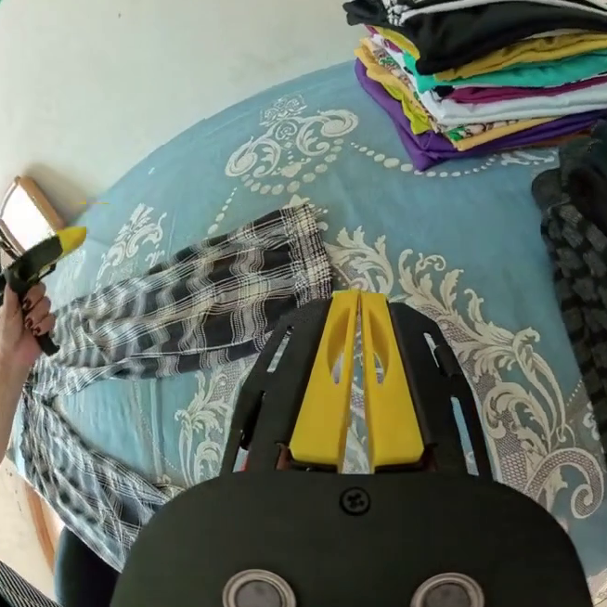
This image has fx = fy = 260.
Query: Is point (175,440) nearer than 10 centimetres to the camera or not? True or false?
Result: false
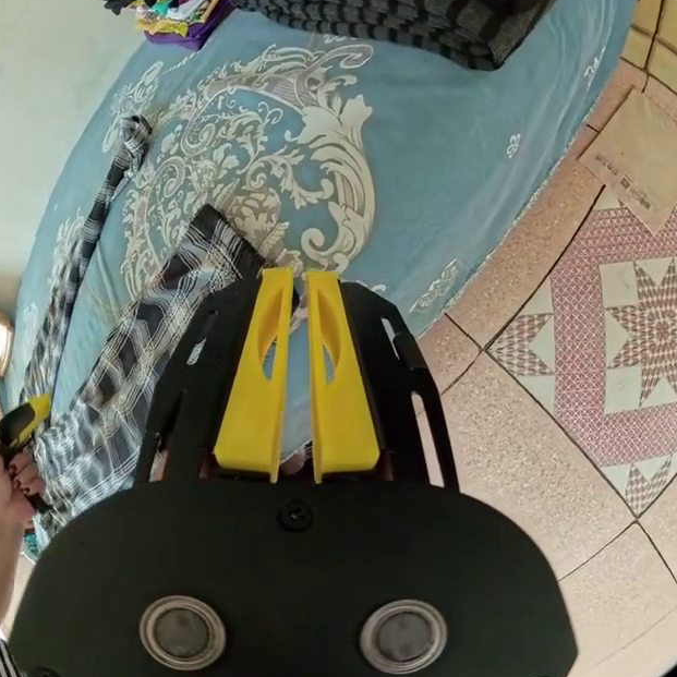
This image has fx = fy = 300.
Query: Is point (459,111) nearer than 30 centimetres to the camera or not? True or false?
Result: true
